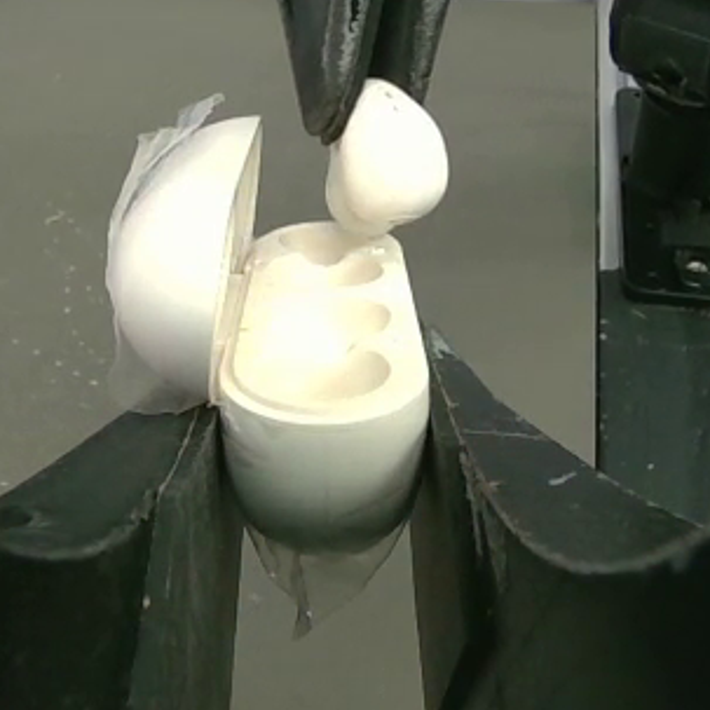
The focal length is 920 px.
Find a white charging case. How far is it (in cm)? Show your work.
Pixel: (287, 326)
Edge pixels: (170, 156), (406, 505)
Size in pixels = sqrt((406 - 170)**2 + (505 - 156)**2) = 421 px
Physical size ~ 5.3 cm
Distance = focal length * physical size / size in pixels = 920 * 5.3 / 421 = 11.6 cm
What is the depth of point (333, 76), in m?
0.132
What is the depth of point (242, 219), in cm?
12.3
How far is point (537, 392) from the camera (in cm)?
42.8
